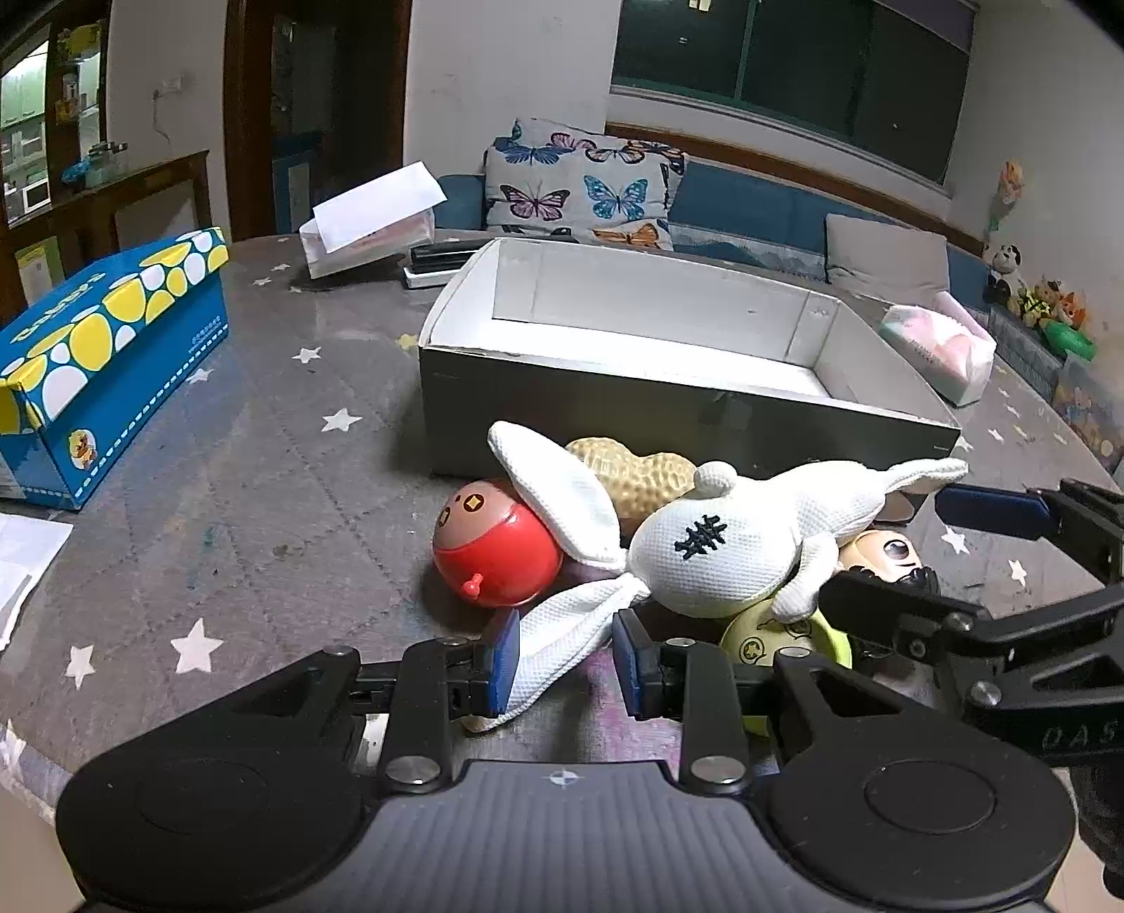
Question: Of the two, the butterfly pillow near (584, 187) and the white plush rabbit near (717, 555), which is closest to the camera?
A: the butterfly pillow
B: the white plush rabbit
Answer: B

Question: Is the red round toy near (496, 555)'s width under 2 cm?
A: No
B: Yes
Answer: A

Question: Depth-wise, the white paper-topped box near (366, 225) or the peanut-shaped toy near (633, 471): which comes first?
A: the white paper-topped box
B: the peanut-shaped toy
Answer: B

Question: Check which of the red round toy near (496, 555) and the open box near (675, 401) is farther from the camera.
A: the open box
B: the red round toy
Answer: A

